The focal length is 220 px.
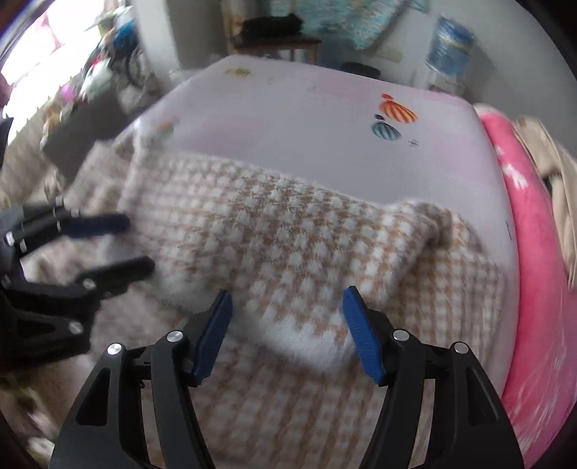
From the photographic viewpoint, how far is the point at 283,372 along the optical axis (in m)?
0.113

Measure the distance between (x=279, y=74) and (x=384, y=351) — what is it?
44.4 centimetres

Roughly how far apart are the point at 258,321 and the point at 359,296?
60mm

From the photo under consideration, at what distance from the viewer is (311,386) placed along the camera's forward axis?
4.24 inches

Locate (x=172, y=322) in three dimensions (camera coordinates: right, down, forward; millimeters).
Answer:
(-73, 53, 121)

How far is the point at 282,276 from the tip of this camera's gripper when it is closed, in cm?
1.5

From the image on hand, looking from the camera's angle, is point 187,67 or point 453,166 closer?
point 453,166

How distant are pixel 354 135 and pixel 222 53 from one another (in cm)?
156.5

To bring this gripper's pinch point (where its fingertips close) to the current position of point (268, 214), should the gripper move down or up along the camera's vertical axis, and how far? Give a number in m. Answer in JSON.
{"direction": "up", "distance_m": 0.053}

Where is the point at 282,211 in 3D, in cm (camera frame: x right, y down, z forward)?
(-0.3, -1.8, 14.9)

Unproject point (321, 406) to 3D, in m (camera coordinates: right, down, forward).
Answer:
(0.020, 0.096, 0.100)

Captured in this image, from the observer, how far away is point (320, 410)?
9.9 centimetres

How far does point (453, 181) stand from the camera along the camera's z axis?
202 mm

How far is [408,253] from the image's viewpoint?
0.130 meters

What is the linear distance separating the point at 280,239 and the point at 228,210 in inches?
1.57

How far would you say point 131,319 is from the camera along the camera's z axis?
0.404 ft

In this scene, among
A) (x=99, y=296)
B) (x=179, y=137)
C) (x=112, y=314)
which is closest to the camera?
(x=99, y=296)

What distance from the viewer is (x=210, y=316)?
0.286ft

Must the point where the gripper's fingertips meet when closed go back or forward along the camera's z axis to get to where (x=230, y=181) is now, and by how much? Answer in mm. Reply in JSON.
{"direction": "forward", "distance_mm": 30}

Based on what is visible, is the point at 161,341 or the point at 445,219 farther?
the point at 445,219

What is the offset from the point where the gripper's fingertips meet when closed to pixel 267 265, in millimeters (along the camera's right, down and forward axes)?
(-13, -20, 8)

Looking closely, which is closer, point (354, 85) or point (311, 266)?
point (311, 266)

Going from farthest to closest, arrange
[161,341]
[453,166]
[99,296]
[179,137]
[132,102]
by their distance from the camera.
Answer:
[132,102] > [179,137] > [453,166] > [99,296] > [161,341]

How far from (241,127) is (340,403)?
300 mm

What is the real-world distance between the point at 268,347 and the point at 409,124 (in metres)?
0.334

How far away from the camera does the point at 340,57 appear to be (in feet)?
3.697

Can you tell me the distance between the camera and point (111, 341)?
110mm
